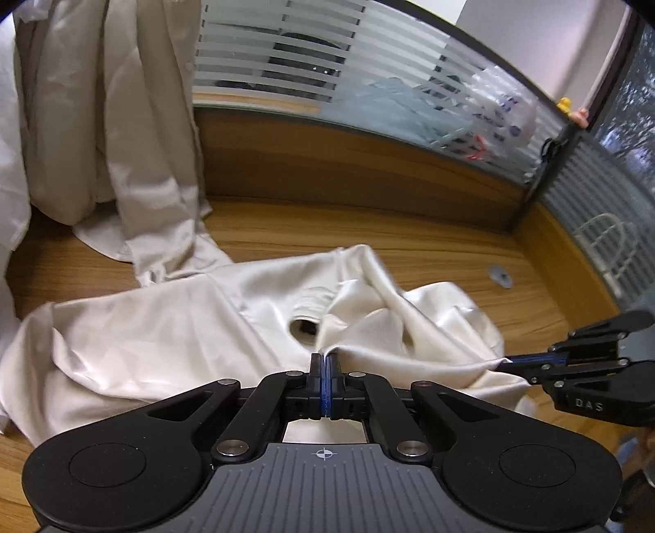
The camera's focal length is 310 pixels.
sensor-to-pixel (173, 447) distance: 2.2 inches
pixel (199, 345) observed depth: 9.2 inches
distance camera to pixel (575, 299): 17.7 inches
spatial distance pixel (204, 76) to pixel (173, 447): 14.2 inches
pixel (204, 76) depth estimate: 10.6 inches
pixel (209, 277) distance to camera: 10.4 inches
